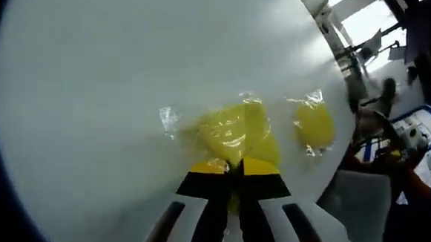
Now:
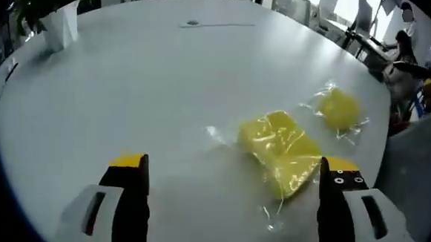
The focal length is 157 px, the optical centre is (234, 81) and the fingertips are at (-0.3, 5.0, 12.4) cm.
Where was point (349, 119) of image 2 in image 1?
[321, 140]
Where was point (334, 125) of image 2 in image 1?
[306, 141]
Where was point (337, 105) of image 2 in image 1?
[317, 121]
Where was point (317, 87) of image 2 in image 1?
[302, 91]
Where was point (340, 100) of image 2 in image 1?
[320, 117]
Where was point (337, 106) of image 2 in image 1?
[316, 123]
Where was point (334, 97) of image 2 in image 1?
[316, 112]
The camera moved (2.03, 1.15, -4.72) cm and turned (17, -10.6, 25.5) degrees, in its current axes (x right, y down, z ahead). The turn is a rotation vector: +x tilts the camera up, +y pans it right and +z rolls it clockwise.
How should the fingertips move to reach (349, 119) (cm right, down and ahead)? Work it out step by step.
Match in image 1: (321, 140)
Lens distortion: too large to triangulate
Estimated depth ≈ 21.3 cm
Right of the camera ≈ 19.9 cm
Down from the camera ≈ 6.5 cm
Offset = (right, down, depth) - fingertips = (19.9, 6.5, 21.3) - (-0.3, 5.0, 12.4) = (20.2, 1.5, 8.9) cm
Would the fingertips close on that exact spot? no
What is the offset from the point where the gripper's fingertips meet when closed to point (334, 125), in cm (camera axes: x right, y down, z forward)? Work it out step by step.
Match in image 1: (306, 141)
Lens distortion: too large to triangulate
Estimated depth ≈ 21.8 cm
Right of the camera ≈ 16.8 cm
Down from the camera ≈ 7.4 cm
Offset = (right, down, depth) - fingertips = (16.8, 7.4, 21.8) - (-0.3, 5.0, 12.4) = (17.1, 2.4, 9.4) cm
Would the fingertips close on that exact spot? no
